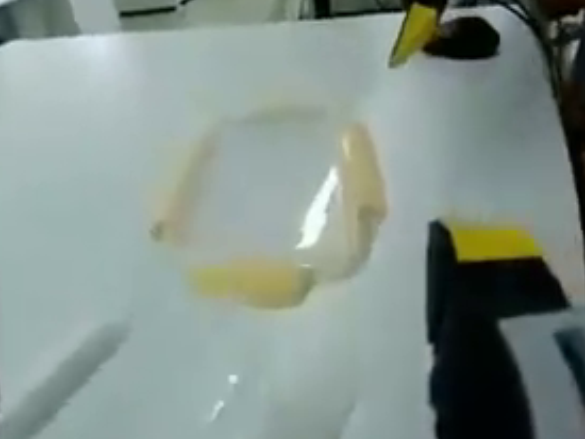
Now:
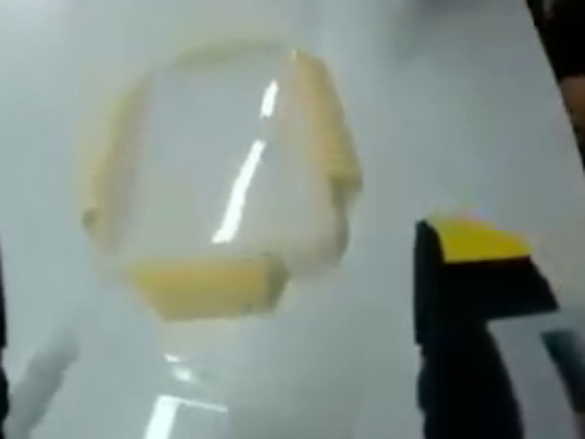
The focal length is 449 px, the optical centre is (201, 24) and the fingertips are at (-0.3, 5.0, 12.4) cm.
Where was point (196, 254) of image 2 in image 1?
[243, 259]
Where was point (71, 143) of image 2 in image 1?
[146, 176]
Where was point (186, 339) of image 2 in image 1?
[228, 323]
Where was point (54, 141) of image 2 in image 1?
[131, 174]
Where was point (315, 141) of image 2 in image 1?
[353, 183]
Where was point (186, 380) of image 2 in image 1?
[223, 354]
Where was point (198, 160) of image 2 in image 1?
[255, 195]
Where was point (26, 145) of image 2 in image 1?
[106, 176]
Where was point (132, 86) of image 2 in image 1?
[203, 134]
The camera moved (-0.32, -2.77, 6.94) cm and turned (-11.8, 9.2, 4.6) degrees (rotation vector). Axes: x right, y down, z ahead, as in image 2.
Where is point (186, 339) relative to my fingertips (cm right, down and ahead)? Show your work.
Same point in image 1: (228, 323)
Lens distortion: noticeable, but triangulation still works here
With the camera's turn undone = (228, 323) rotated by (11.8, -9.2, -4.6) degrees = (175, 204)
Parallax in y = 204 − 339 = -135 px
Pixels from centre = 204 − 24 = 180 px
Depth = (focal length × move down − pixels from centre × move ahead) ÷ parallax = (449 × (-2.77) − 180 × 6.94) ÷ (-135) = (-1243.73 − 1249.2) ÷ (-135) = -2492.93 ÷ (-135) = 18.5 cm
Right of the camera ≈ -0.8 cm
Down from the camera ≈ 15.9 cm
From the fingertips = (right, down, depth) − fingertips = (-0.8, 15.9, 18.5) − (-0.3, 5.0, 12.4) = (-0.5, 10.9, 6.1) cm
Between the fingers? no
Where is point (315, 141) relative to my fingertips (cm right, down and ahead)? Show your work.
Same point in image 1: (353, 183)
Lens distortion: too large to triangulate
Estimated depth ≈ 26.6 cm
Right of the camera ≈ 7.1 cm
Down from the camera ≈ 7.3 cm
From the fingertips = (right, down, depth) − fingertips = (7.1, 7.3, 26.6) − (-0.3, 5.0, 12.4) = (7.4, 2.3, 14.2) cm
Between the fingers? no
